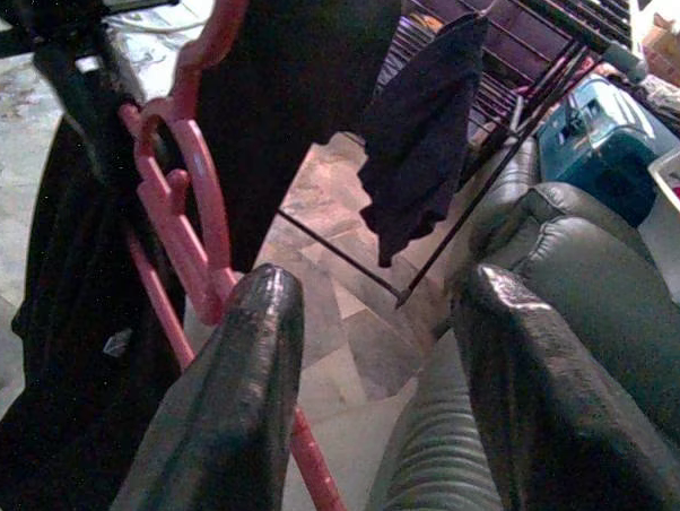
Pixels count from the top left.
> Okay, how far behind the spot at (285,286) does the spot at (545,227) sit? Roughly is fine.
around 30 inches
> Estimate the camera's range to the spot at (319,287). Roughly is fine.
around 47 inches
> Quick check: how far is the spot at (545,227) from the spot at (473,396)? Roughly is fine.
around 33 inches
